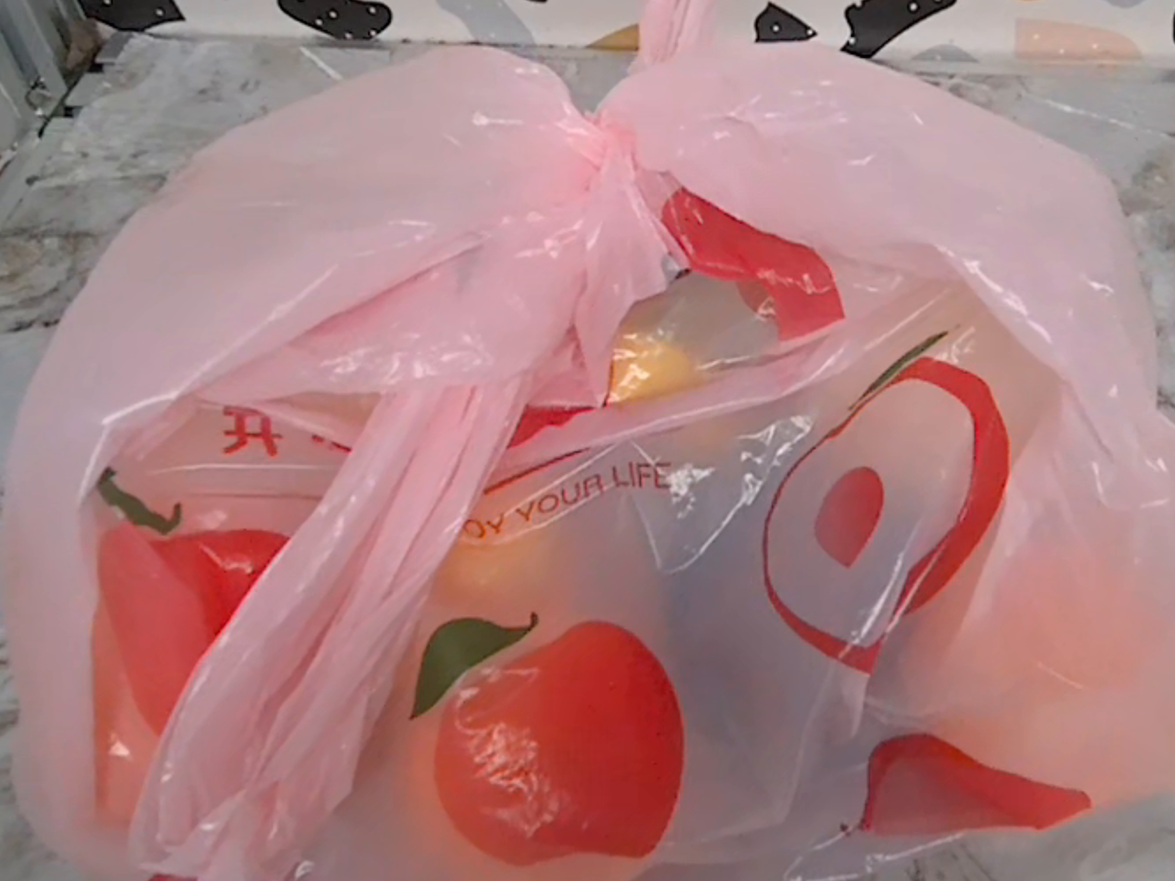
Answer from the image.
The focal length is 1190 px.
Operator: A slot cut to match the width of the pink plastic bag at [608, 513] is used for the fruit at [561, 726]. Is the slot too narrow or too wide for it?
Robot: too wide
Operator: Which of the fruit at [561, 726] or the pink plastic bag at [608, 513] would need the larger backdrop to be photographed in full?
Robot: the pink plastic bag
